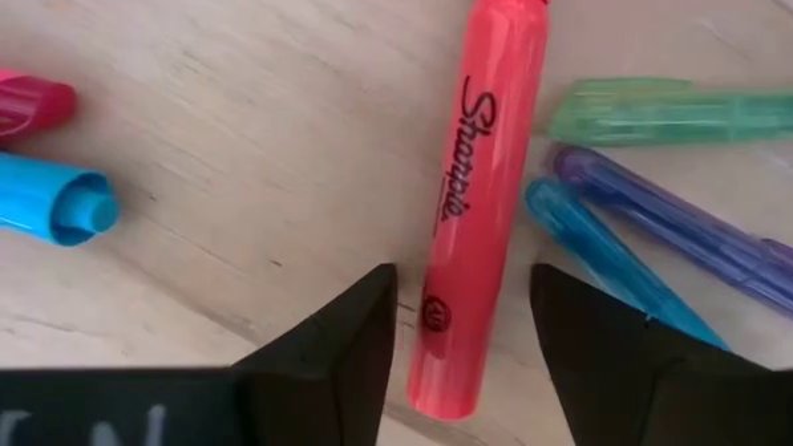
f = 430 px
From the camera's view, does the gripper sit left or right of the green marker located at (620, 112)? left
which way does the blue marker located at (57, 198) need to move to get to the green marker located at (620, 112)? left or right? right
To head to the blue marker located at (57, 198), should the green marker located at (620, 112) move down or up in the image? down
